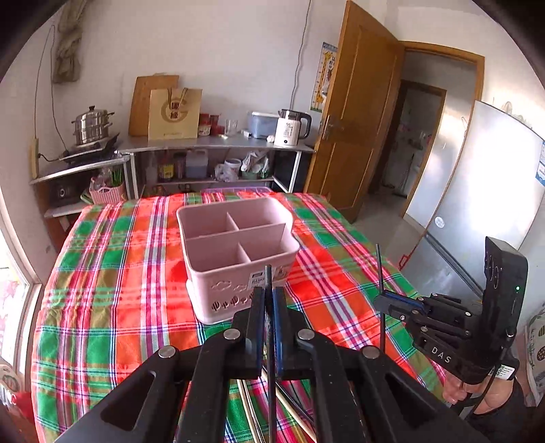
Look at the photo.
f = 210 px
Comparing the spot at pixel <352, 218> and the spot at pixel <339, 145>, the more distant object is the spot at pixel <352, 218>.
The distance between the camera and the spot at pixel <365, 187> comes out to 1.84 metres.
Of the spot at pixel <407, 338> and the spot at pixel <423, 266>, nearest the camera position is the spot at pixel <407, 338>.
The picture puts the spot at pixel <329, 140> at a depth of 1.29 metres.
